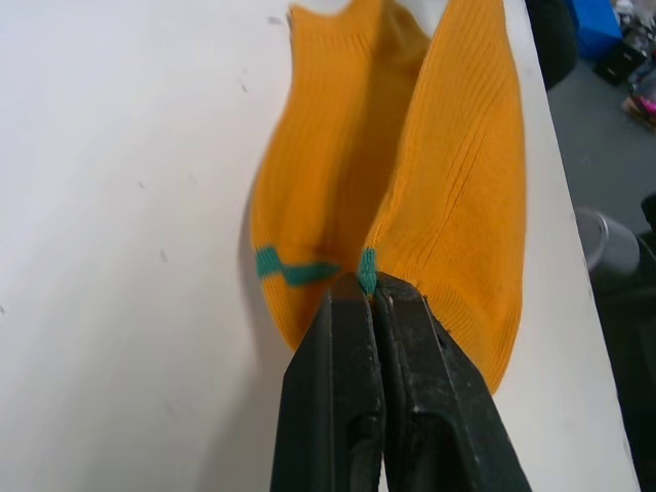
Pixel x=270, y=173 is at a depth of 15.2 cm.
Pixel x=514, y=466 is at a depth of 5.3 cm.
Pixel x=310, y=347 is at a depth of 6.8 cm.
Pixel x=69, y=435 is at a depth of 9.9 cm.
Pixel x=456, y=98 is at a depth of 13.0 cm.
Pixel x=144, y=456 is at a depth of 10.1 cm.
